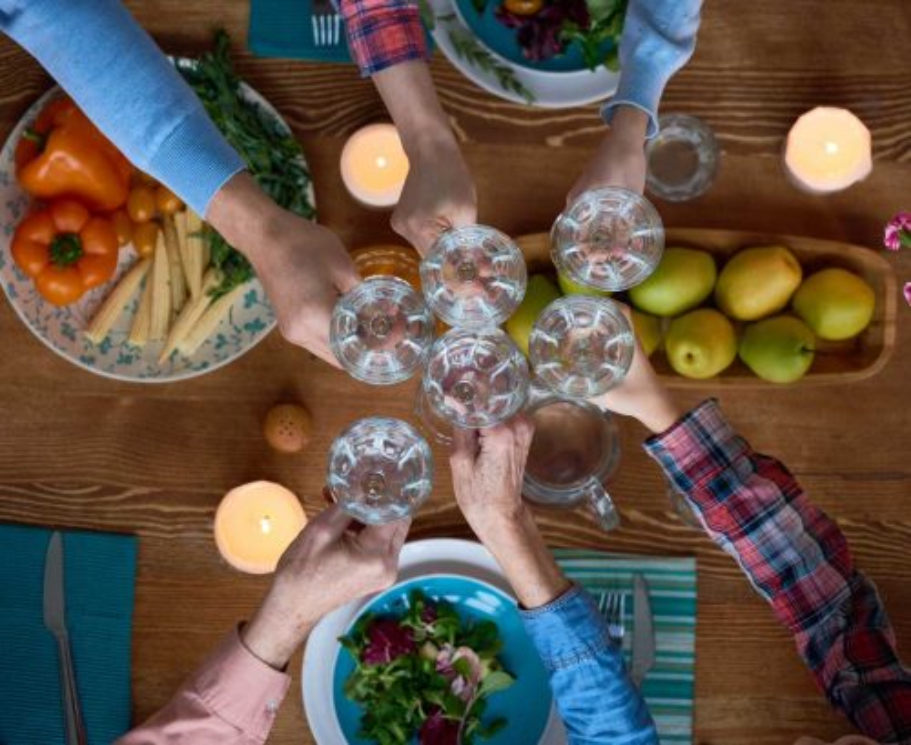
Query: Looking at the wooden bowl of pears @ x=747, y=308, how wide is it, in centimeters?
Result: About 14.5cm.
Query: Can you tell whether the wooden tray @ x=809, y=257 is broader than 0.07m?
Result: yes
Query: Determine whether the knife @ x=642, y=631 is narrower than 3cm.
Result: yes
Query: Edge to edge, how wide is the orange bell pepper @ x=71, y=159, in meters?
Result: Roughly 0.087m.
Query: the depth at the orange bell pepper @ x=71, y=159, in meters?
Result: That's 1.411m.
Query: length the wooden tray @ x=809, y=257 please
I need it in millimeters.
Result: Maybe 378mm.
